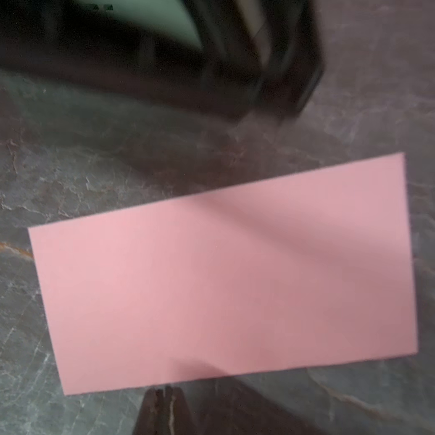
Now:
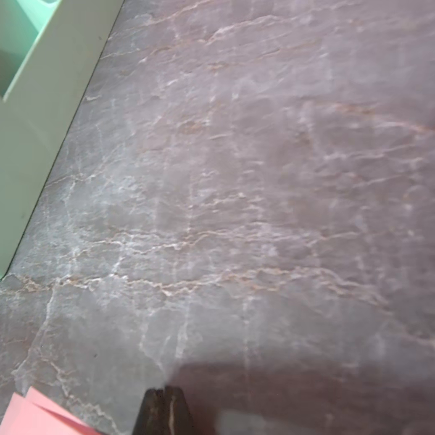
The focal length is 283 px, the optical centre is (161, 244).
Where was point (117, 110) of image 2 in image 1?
hidden
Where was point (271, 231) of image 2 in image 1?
[414, 97]
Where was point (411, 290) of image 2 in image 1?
out of view
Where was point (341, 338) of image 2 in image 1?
out of view
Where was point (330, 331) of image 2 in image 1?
out of view
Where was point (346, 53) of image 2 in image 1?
out of view
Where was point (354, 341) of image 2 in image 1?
out of view
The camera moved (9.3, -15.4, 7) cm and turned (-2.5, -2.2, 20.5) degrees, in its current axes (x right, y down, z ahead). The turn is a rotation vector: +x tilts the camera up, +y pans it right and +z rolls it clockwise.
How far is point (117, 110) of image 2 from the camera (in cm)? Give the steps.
Match in image 1: hidden, so can't triangulate
Depth by eye: about 18.2 cm
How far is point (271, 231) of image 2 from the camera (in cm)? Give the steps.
Match in image 1: (414, 97)
Lens distortion: small, but non-square pixels can throw off triangulation
Depth by eye: about 11.2 cm
